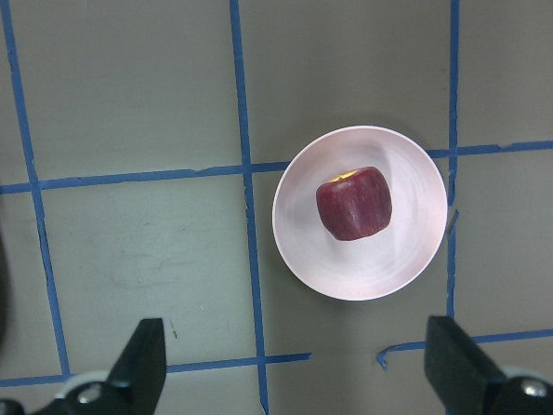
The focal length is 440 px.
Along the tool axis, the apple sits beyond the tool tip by 274 mm.
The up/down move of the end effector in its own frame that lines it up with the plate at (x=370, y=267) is 89 mm down.
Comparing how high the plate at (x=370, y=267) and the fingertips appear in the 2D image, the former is higher.
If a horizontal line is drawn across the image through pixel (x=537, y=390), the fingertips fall above it.
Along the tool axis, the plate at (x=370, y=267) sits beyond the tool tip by 351 mm.
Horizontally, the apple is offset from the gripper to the right.
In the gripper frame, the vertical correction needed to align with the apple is 4 mm up.
